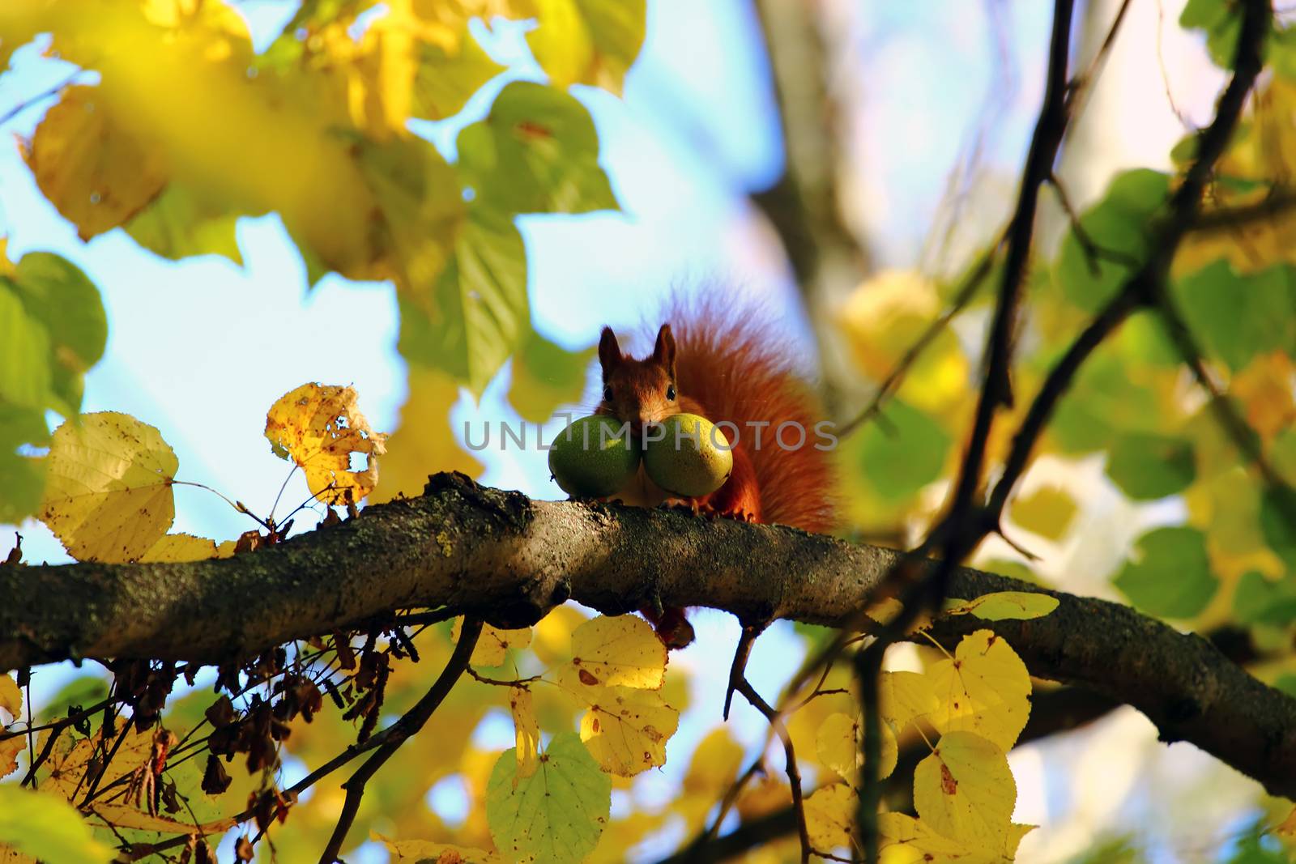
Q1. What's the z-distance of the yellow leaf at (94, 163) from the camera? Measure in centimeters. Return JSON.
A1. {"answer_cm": 73.5}

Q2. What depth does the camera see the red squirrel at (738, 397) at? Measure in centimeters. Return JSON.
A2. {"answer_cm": 93.7}

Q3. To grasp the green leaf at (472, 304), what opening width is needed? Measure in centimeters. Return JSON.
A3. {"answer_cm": 6.2}

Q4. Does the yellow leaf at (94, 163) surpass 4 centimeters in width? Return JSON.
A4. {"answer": true}

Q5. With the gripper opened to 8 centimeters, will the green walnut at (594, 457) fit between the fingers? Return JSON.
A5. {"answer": true}

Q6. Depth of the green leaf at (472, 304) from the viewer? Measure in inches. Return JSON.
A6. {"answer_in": 34.6}

